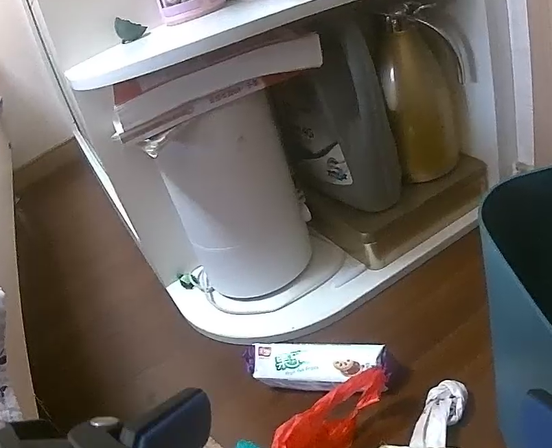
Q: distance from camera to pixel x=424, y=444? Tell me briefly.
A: 527 mm.
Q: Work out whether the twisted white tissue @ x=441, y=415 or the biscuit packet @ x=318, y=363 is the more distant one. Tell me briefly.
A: It would be the biscuit packet.
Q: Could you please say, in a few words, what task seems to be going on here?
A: Picking up litter from the floor
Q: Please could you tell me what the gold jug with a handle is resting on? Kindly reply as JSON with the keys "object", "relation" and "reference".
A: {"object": "gold jug", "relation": "on", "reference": "flat brown box"}
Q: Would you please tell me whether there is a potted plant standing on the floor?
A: No, there is no potted plant on the floor.
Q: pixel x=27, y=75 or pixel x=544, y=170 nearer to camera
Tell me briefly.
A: Pixel x=544, y=170 is the nearer one.
